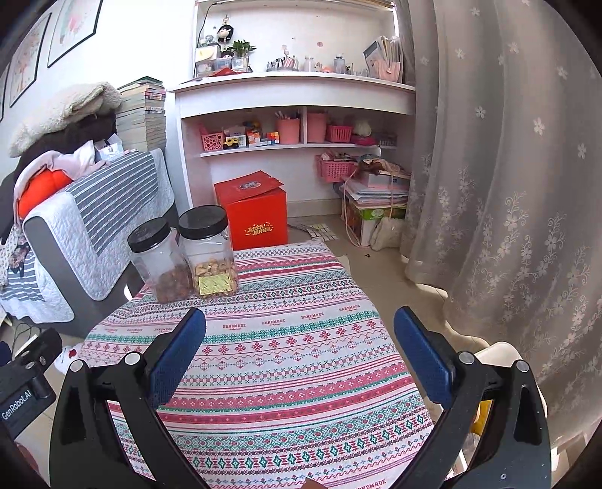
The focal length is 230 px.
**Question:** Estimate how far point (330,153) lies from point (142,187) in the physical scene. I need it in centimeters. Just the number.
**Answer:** 91.6

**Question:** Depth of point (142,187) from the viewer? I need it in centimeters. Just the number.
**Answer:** 70.9

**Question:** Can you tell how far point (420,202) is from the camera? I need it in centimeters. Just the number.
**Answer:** 76.3

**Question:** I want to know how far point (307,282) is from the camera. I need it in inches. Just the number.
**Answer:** 18.6

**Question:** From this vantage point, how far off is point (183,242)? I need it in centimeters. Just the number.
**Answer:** 36.1

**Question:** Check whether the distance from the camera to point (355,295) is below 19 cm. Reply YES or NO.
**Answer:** NO

